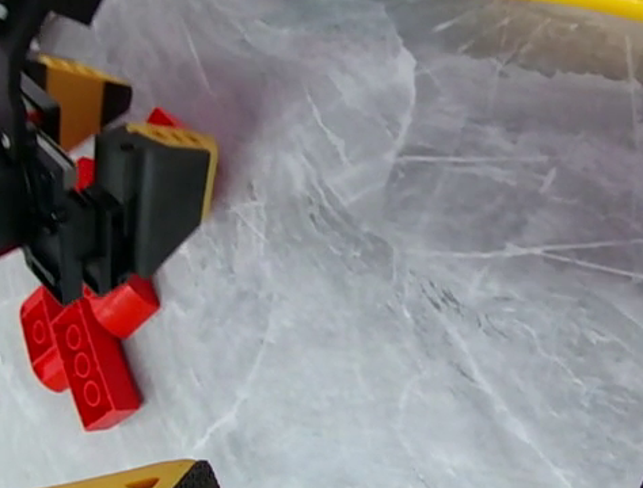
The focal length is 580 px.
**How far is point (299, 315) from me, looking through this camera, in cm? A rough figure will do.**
About 25 cm.

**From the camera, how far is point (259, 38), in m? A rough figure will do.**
About 0.28 m.

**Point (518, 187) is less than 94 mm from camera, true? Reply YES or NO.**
NO.

